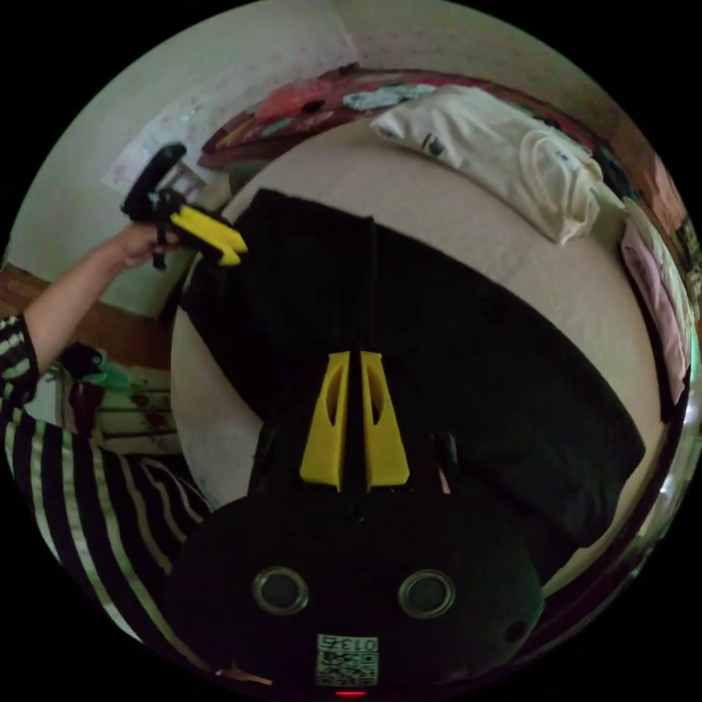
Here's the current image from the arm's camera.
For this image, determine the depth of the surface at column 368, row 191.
27 centimeters

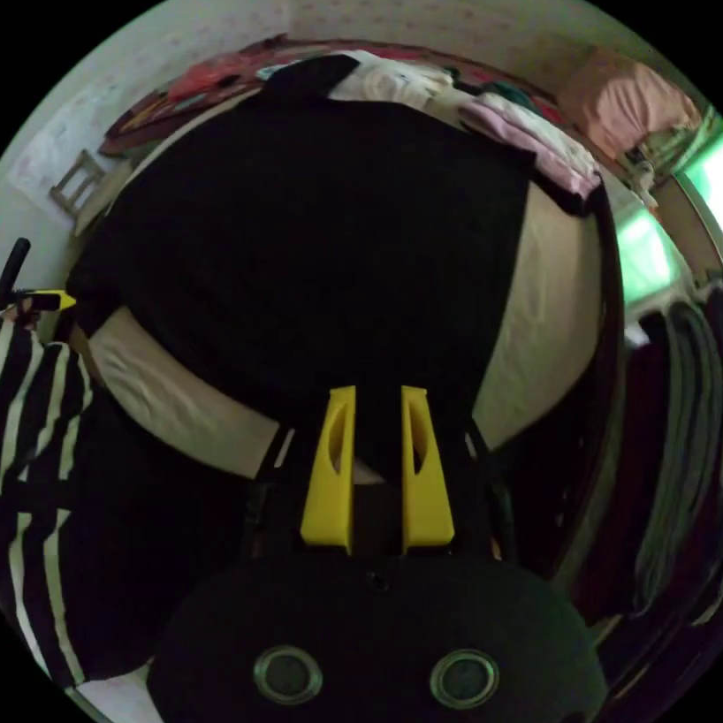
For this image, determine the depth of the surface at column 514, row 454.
26 centimeters

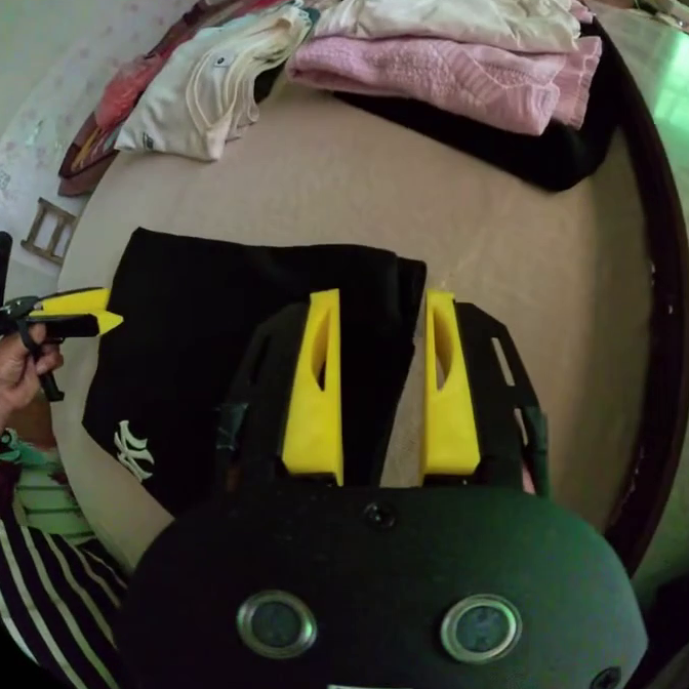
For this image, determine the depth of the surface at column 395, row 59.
19 centimeters

